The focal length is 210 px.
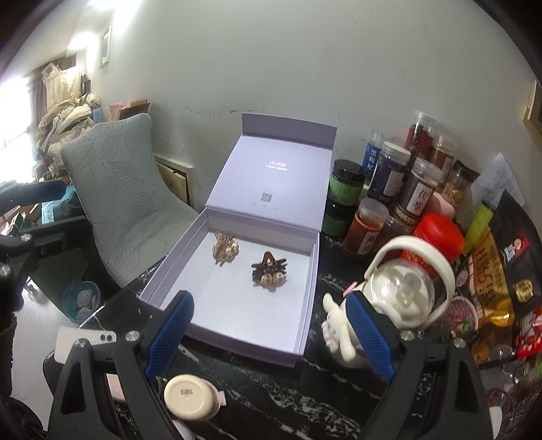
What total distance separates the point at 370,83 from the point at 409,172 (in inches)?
9.05

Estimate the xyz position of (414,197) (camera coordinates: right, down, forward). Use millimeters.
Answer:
(263, -68, 307)

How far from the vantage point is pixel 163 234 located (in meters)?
0.78

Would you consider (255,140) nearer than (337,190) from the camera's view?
No

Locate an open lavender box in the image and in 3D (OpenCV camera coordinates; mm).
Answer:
[169,267], at (-157, 53, 301)

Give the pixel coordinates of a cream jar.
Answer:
[190, 396]

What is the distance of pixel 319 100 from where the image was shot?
43.1 centimetres

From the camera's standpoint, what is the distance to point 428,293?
0.498 feet

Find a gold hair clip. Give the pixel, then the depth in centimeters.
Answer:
(225, 250), 35.8 centimeters

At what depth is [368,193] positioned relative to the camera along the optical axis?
383 millimetres

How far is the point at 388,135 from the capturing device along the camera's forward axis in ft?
1.22

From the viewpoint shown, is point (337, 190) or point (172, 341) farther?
point (337, 190)

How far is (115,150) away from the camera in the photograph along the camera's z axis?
0.62 m

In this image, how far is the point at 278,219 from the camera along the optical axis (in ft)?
1.23

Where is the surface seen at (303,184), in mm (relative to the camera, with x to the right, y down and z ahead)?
(67, -100, 402)

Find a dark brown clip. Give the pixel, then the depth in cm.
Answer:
(269, 272), 33.2 cm

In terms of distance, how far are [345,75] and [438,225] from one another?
15.17 inches

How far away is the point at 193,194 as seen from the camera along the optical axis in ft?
3.12

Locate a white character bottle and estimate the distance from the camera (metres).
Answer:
[396,298], 0.157 metres

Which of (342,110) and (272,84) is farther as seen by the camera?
(272,84)

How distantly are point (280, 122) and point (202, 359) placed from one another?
1.592 feet

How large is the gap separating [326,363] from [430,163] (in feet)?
1.27
